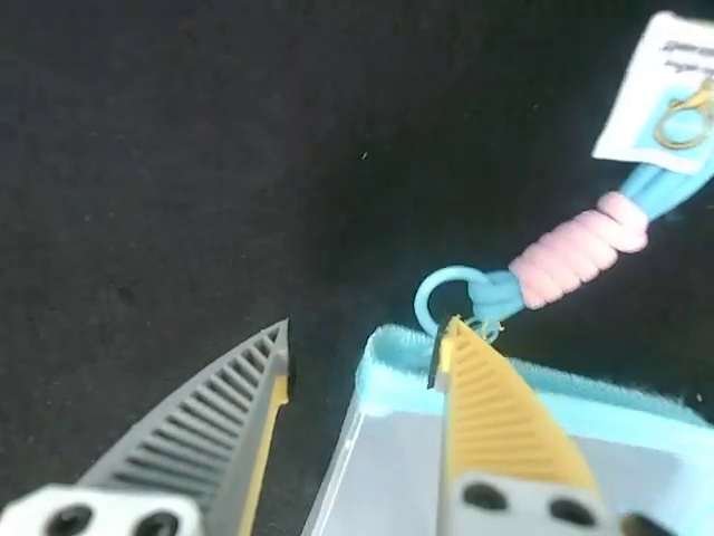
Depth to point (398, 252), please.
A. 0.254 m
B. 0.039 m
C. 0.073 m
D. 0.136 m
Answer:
D
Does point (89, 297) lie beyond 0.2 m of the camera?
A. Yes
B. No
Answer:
B
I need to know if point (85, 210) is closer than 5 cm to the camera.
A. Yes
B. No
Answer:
B
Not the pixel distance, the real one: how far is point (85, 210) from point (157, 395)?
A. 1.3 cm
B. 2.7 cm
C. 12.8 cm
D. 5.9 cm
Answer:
D
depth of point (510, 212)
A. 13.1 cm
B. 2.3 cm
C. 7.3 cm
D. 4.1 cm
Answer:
A
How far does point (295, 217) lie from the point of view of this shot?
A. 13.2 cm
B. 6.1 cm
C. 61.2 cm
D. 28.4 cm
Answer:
A
